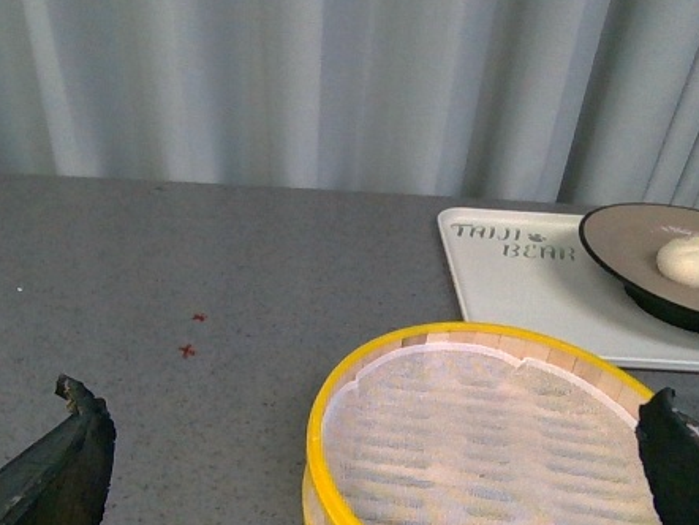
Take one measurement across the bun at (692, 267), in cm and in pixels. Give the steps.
True span ≈ 4.8 cm
Opposite edges: (692, 236), (692, 287)
Span in pixels = 287 - 236 = 51 px
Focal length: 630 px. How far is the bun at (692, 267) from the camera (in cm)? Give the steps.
Depth = focal length × true span / span in pixels = 630 × 4.8 / 51 = 59.3 cm
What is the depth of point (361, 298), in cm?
58.3
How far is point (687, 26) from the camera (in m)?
0.644
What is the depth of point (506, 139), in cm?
74.9
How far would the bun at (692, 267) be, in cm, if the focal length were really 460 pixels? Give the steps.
Depth = focal length × true span / span in pixels = 460 × 4.8 / 51 = 43.3 cm
